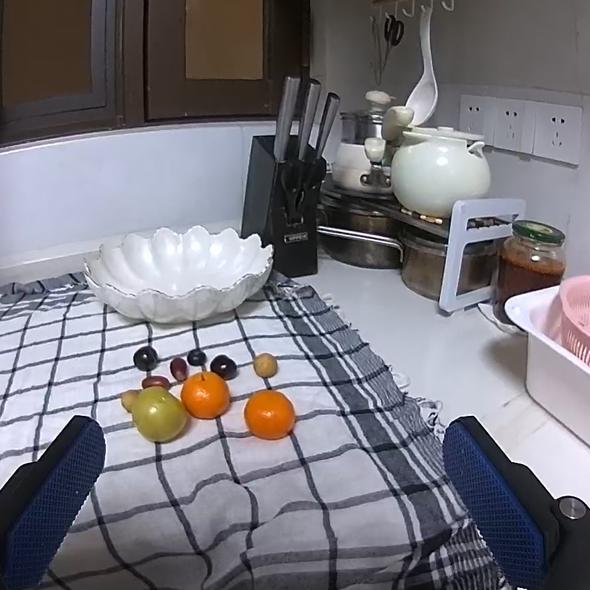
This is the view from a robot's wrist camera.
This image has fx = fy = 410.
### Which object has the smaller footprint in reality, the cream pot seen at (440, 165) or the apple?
the apple

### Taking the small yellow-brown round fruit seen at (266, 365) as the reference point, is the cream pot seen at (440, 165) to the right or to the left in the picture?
right

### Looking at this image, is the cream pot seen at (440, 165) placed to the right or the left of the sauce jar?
left

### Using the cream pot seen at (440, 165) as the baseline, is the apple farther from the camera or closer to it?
closer

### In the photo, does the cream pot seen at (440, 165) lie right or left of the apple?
right

